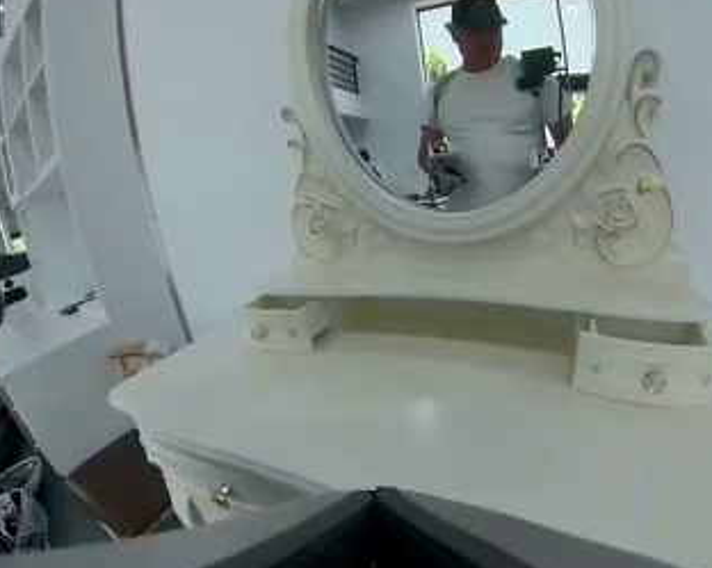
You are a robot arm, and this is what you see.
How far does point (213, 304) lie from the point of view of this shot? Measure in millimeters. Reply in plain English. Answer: Around 1036 mm.
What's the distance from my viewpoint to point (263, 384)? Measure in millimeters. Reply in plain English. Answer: Around 498 mm.
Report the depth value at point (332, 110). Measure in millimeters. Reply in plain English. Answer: About 627 mm from the camera.
